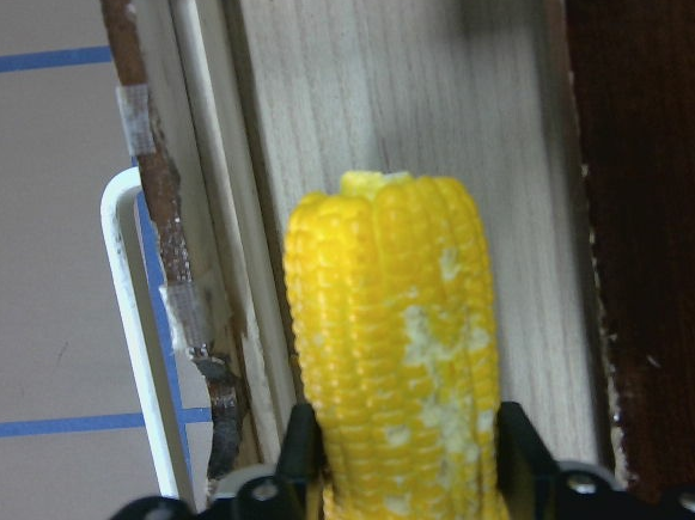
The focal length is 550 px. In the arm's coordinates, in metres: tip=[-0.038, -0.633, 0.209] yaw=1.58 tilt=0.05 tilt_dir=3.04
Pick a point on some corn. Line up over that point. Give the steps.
Corn: pixel (395, 328)
Going straight down, the gripper lands at: (405, 434)
Offset right in the image ≈ -0.004 m
Offset up in the image ≈ 0.037 m
Image right, in the arm's axes = (cos(yaw), sin(yaw)) = (cos(1.58), sin(1.58)) = (-0.009, 1.000)
Image up, in the arm's axes = (-sin(yaw), cos(yaw)) = (-1.000, -0.009)
Move = offset right * image right + offset up * image up = -0.004 * (-0.009, 1.000) + 0.037 * (-1.000, -0.009) = (-0.037, -0.004) m
Target = tip + move = (-0.038, -0.633) + (-0.037, -0.004) = (-0.075, -0.637) m
Distance to move = sqrt((-0.037)^2 + (-0.004)^2) = 0.037 m
Lined up before the move (within 0.02 m)? 0.037 >= 0.02, so no
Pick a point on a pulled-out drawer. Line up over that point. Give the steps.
Pulled-out drawer: pixel (370, 66)
Going straight down, the gripper lands at: (405, 434)
Offset right in the image ≈ -0.007 m
Offset up in the image ≈ 0.124 m
Image right, in the arm's axes = (cos(yaw), sin(yaw)) = (cos(1.58), sin(1.58)) = (-0.009, 1.000)
Image up, in the arm's axes = (-sin(yaw), cos(yaw)) = (-1.000, -0.009)
Move = offset right * image right + offset up * image up = -0.007 * (-0.009, 1.000) + 0.124 * (-1.000, -0.009) = (-0.124, -0.008) m
Target = tip + move = (-0.038, -0.633) + (-0.124, -0.008) = (-0.162, -0.641) m
Distance to move = sqrt((-0.124)^2 + (-0.008)^2) = 0.124 m
Lined up before the move (within 0.02 m)? 0.124 >= 0.02, so no
